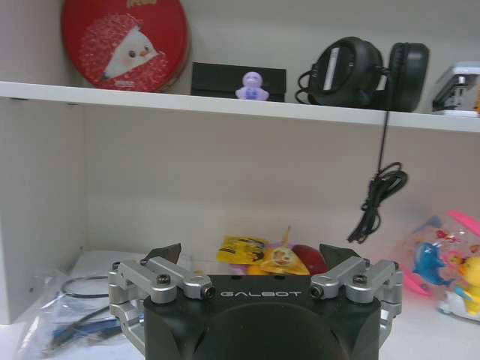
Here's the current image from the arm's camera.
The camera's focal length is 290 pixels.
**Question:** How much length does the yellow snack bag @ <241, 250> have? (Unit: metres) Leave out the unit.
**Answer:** 0.084

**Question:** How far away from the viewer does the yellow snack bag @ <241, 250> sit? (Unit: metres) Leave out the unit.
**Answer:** 0.565

